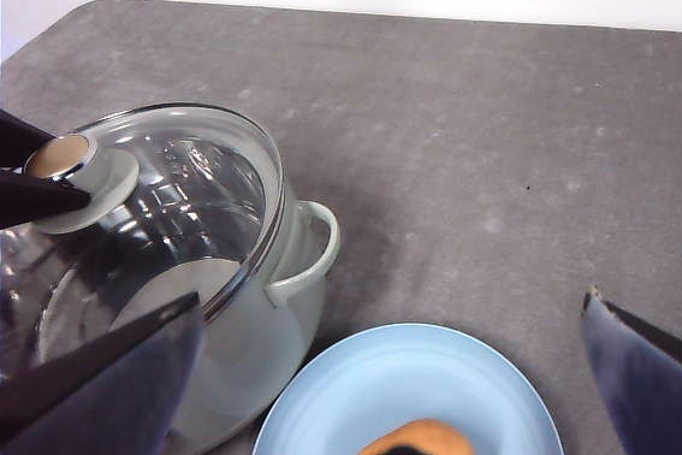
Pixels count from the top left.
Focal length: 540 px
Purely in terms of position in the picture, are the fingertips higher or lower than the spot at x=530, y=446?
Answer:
In the picture, the fingertips appear higher than the spot at x=530, y=446.
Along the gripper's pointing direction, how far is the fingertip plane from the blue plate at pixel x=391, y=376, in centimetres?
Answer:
That'd be 21.3 cm.
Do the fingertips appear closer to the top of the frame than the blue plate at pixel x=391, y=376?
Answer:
Yes.
